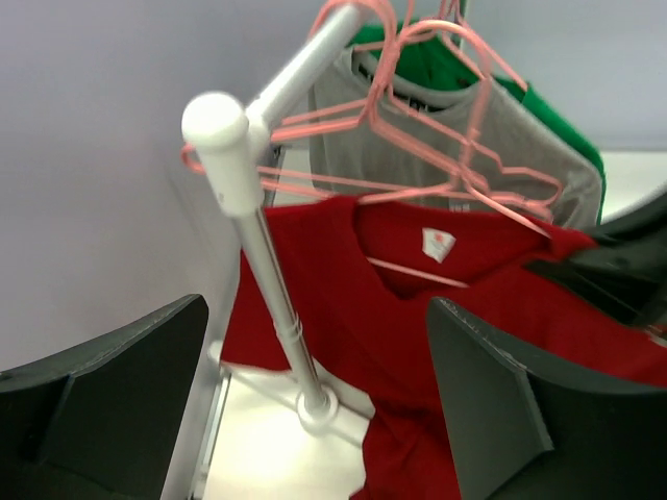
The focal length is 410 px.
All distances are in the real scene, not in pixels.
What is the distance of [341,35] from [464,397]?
237 millimetres

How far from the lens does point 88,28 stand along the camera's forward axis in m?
0.36

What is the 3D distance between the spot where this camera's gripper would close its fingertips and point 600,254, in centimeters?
18.2

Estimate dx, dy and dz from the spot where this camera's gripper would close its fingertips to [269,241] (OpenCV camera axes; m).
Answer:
(-0.033, -0.027, 0.109)

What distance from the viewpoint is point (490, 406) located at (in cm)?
8.9

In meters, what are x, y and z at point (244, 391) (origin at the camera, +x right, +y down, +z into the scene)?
(-0.126, 0.200, 0.602)

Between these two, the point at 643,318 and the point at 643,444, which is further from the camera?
the point at 643,318

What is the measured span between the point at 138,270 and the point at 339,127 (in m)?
0.32

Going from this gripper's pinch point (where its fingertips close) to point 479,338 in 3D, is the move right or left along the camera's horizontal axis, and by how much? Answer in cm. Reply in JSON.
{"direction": "right", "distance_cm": 4.2}

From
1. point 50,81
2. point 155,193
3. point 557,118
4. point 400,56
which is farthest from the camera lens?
point 400,56

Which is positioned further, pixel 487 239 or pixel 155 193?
pixel 155 193

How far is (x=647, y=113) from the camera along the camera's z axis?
0.75 m

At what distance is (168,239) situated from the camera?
49.5 centimetres

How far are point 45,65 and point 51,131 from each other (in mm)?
50

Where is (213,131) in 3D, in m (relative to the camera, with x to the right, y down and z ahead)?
(-0.052, -0.056, 0.181)

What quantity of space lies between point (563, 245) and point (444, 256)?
8.3 centimetres

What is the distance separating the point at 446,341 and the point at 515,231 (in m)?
0.19

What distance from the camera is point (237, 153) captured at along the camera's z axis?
0.19 metres

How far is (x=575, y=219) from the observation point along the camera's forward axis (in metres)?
0.43

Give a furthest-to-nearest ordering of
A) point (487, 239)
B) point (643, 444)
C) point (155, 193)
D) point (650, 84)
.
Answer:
point (650, 84) > point (155, 193) > point (487, 239) > point (643, 444)

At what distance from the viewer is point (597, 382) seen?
69mm

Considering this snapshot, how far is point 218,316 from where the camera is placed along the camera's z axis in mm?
646

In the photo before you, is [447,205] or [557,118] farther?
[447,205]

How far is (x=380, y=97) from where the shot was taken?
0.52 m

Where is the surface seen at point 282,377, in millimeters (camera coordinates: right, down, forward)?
(-67, 174, 585)

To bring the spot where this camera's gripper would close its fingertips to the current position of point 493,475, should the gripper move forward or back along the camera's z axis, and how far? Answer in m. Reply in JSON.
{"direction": "back", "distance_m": 0.062}

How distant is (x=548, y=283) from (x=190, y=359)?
0.24m
